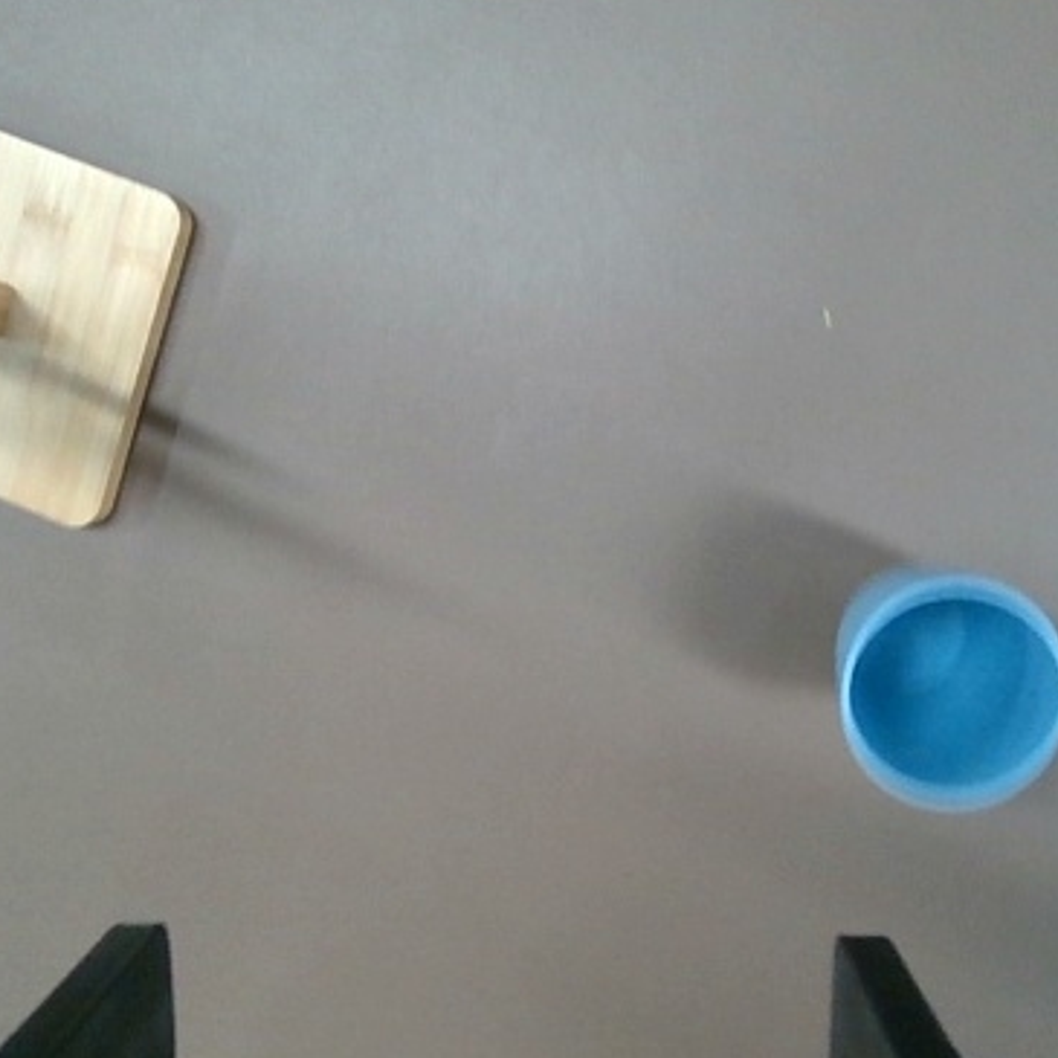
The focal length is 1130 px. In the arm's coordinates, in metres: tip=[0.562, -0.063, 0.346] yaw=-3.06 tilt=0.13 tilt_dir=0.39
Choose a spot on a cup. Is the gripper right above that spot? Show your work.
Cup: at (955, 682)
Spot straight below the gripper: (649, 610)
Gap right in the image ~ 0.131 m
Gap up in the image ~ -0.028 m
Image right, in the arm's axes = (cos(yaw), sin(yaw)) = (cos(-3.06), sin(-3.06)) = (-0.997, -0.082)
Image up, in the arm's axes = (-sin(yaw), cos(yaw)) = (0.082, -0.997)
Move = gap right * image right + gap up * image up = 0.131 * (-0.997, -0.082) + (-0.028) * (0.082, -0.997) = (-0.133, 0.017) m
New position = tip + move = (0.562, -0.063) + (-0.133, 0.017) = (0.429, -0.046) m
Distance to move = sqrt((-0.133)**2 + 0.017**2) = 0.134 m
Lined up (within 0.02 m)? 0.134 >= 0.02, so no
